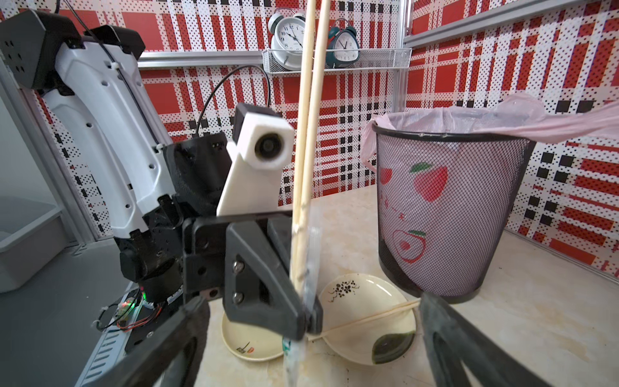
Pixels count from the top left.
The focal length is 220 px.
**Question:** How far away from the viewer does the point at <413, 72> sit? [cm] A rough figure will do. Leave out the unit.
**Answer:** 76

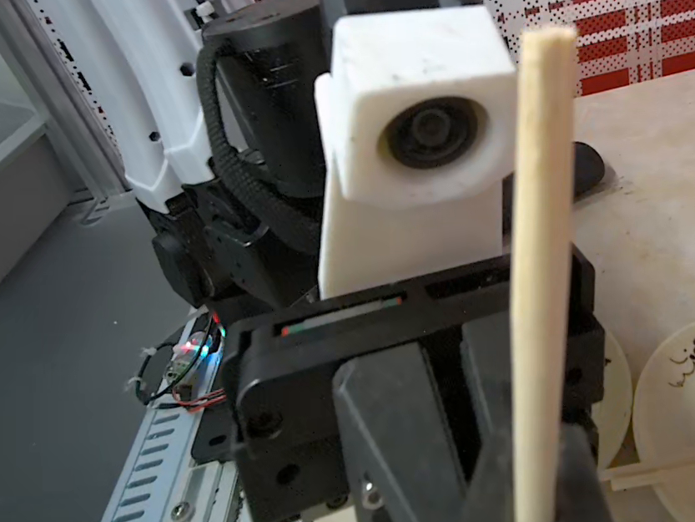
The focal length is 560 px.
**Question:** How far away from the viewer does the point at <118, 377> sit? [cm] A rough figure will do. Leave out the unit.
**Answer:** 54

